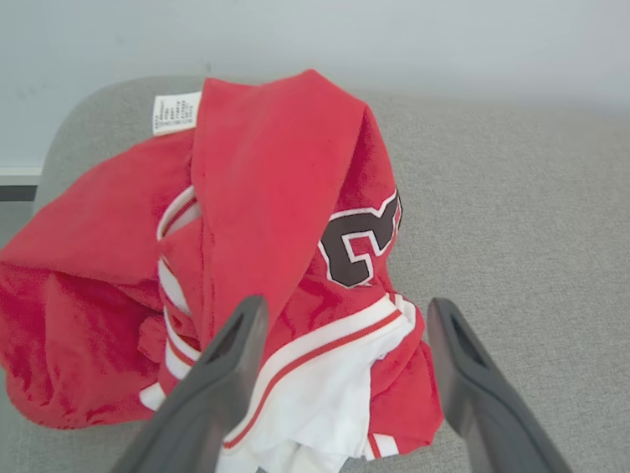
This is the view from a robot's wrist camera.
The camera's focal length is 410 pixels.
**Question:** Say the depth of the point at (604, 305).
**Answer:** ~28.8 cm

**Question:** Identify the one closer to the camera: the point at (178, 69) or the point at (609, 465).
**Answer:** The point at (609, 465)

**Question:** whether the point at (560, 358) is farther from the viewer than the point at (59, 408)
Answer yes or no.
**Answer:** Yes

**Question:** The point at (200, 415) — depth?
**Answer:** ~7.4 cm

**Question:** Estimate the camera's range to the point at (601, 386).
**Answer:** ~25.2 cm

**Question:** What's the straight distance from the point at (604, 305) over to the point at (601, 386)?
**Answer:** ~6.6 cm

